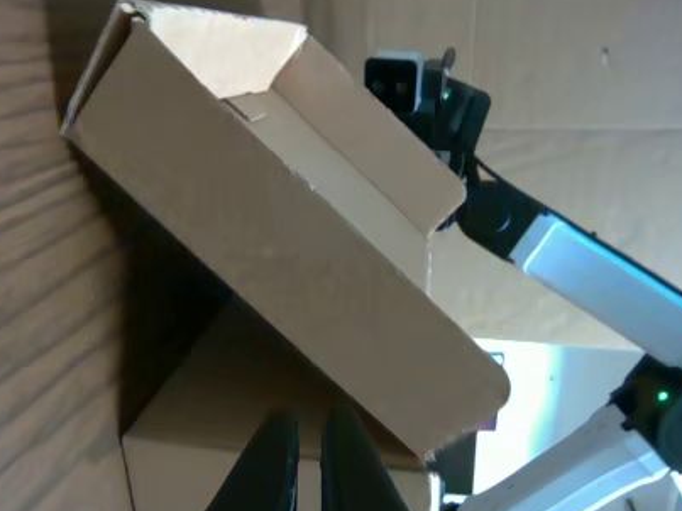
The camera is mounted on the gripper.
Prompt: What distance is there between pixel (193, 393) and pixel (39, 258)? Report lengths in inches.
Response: 3.3 inches

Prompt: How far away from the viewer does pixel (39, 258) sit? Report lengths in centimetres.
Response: 13.9 centimetres

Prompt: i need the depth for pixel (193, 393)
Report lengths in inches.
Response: 7.9 inches

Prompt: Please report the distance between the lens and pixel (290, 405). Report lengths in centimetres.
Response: 19.2 centimetres

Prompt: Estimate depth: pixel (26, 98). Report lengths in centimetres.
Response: 13.1 centimetres

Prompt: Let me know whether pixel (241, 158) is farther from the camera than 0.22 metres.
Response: no

